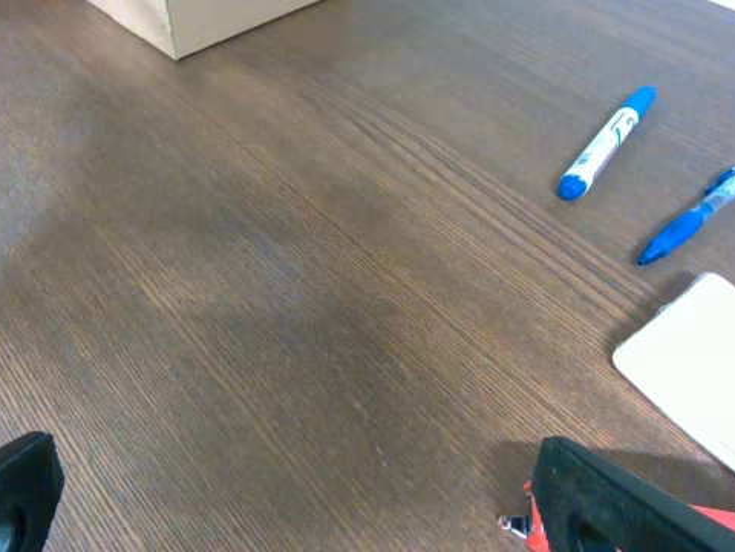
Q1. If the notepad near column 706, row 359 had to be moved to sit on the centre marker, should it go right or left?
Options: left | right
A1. left

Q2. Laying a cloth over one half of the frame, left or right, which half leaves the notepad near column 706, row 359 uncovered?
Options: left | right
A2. left

